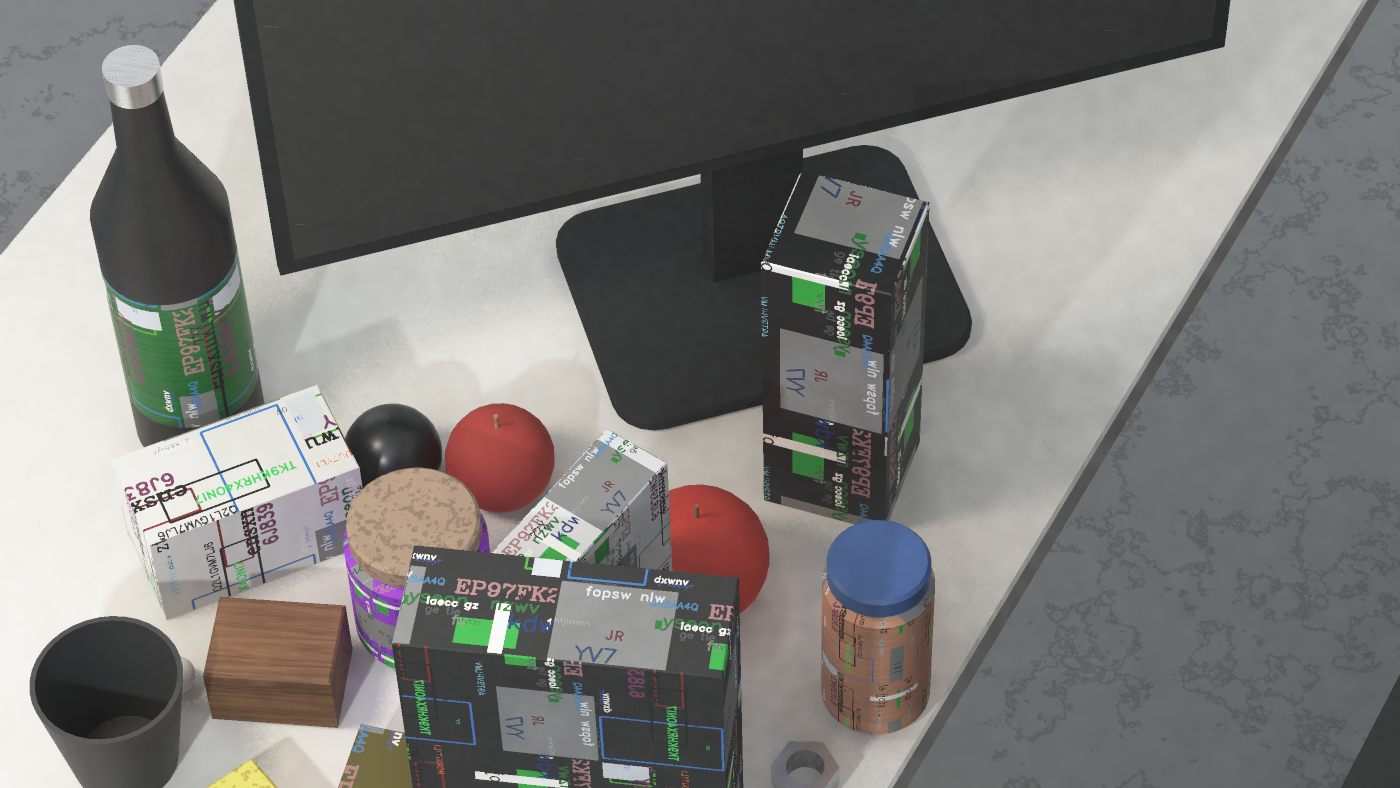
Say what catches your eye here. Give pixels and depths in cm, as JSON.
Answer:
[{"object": "nut", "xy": [805, 758], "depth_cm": 209.6}, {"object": "jar", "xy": [877, 627], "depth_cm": 202.8}]

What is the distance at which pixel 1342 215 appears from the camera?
319.7cm

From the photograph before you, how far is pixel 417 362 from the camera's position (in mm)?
2282

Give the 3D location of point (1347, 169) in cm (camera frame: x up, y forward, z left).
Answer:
(18.7, 322.8, -54.0)

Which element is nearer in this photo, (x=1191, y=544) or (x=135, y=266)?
(x=135, y=266)

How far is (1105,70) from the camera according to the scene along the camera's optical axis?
224.4 cm

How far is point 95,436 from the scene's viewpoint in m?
2.253

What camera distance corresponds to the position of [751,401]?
2.249 m

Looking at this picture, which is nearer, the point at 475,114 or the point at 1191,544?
the point at 475,114

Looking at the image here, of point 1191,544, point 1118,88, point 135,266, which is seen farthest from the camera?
point 1191,544

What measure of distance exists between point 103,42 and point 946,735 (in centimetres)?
100.5

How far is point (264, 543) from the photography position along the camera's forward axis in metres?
2.158

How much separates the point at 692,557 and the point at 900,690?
0.135 m

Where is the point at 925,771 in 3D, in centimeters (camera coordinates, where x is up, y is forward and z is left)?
(-28.0, 287.2, -16.7)

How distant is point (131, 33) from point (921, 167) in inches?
46.48

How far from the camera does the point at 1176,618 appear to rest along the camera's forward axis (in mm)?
2952

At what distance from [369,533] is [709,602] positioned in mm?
252

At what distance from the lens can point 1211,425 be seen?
3.066m
